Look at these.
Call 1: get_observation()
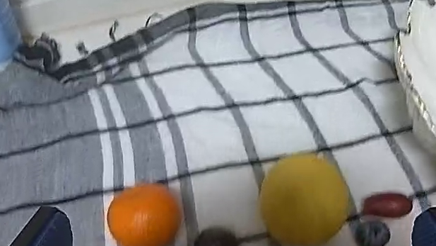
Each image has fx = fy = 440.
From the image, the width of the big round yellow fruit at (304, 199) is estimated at 5.6 centimetres.
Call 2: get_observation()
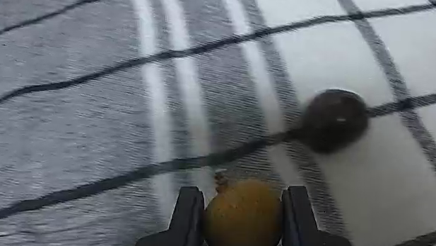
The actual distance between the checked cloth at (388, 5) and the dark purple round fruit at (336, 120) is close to 10.4 centimetres.
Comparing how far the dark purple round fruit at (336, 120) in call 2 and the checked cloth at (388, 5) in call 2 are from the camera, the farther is the checked cloth.
